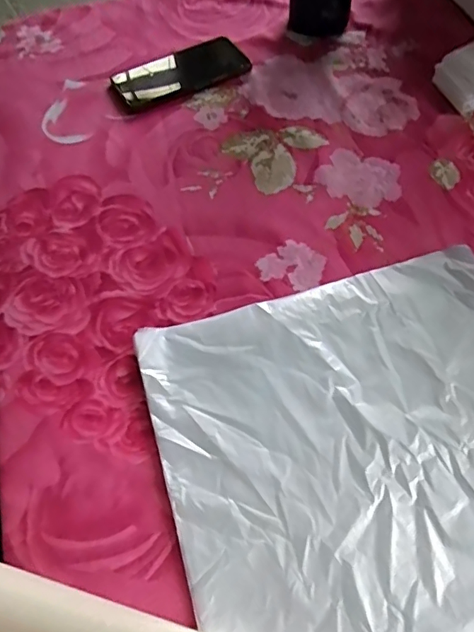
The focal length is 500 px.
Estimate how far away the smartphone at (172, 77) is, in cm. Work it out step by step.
Opposite edges: (120, 97), (244, 54)
True span across the line of sight ~ 16.2 cm
Span in pixels = sqrt((244 - 120)**2 + (97 - 54)**2) = 131 px
Depth = focal length * true span / span in pixels = 500 * 16.2 / 131 = 61.8 cm
